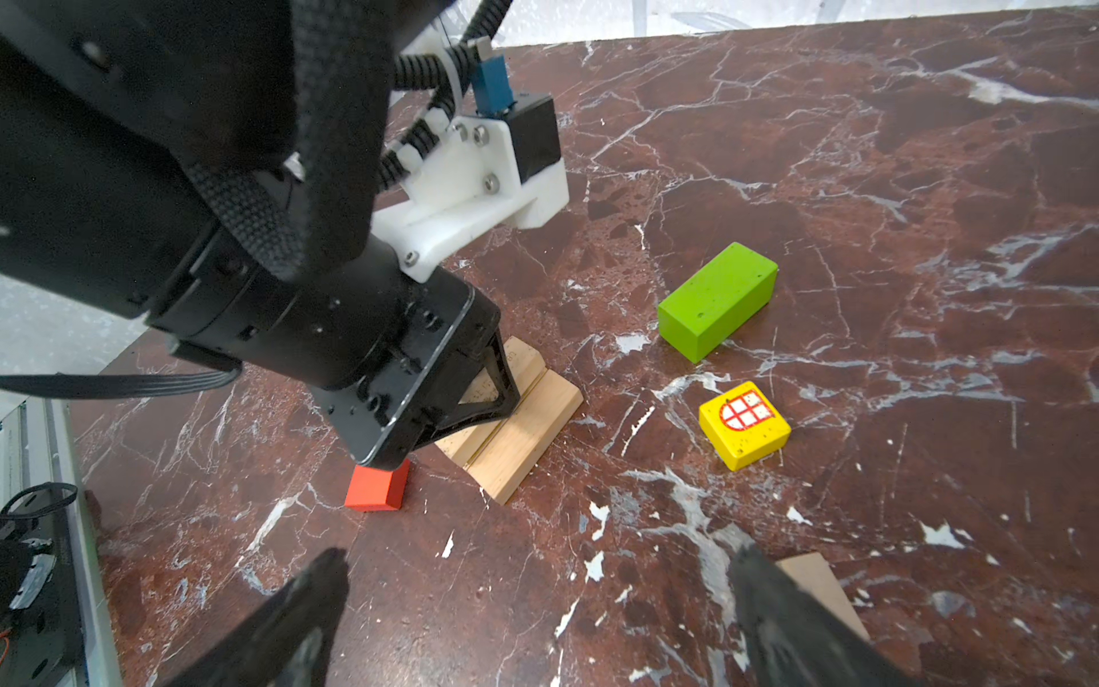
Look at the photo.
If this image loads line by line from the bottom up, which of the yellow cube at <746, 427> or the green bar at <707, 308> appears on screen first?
the yellow cube

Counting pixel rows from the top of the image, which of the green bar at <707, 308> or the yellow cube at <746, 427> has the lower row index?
the green bar

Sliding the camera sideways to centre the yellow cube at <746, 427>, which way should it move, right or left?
right

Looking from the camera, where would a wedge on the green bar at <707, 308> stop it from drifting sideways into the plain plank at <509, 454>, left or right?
left

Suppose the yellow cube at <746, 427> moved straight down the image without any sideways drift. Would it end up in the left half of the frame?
no

